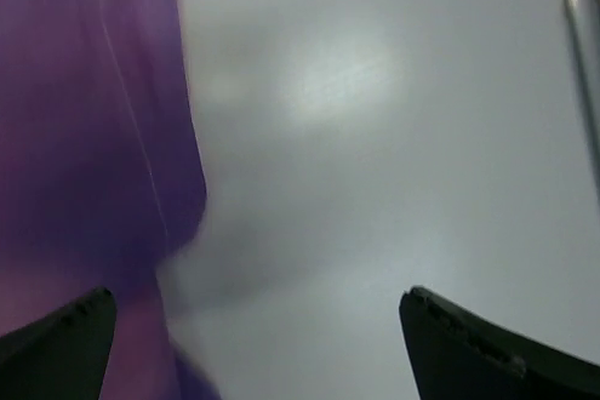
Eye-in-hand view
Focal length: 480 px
- How far in front of the tool tip does the fabric located at column 16, row 147 sit along the gripper's axis, ignoring sideways offset (centimetres)? Roughly is fine.
= 14
- Side of the fabric located at column 16, row 147 with respect to the end effector: left or right?
= left
